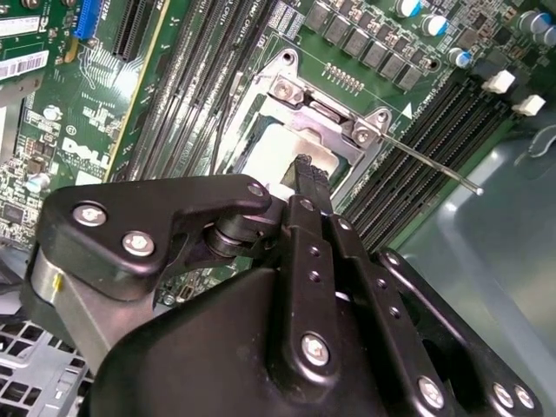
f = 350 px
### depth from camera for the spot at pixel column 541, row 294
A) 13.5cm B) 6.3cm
A) 13.5cm

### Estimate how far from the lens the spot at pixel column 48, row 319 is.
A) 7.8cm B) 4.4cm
A) 7.8cm

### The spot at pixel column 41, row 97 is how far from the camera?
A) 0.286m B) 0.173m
B) 0.173m

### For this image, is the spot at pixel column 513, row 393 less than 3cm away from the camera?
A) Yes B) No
B) No

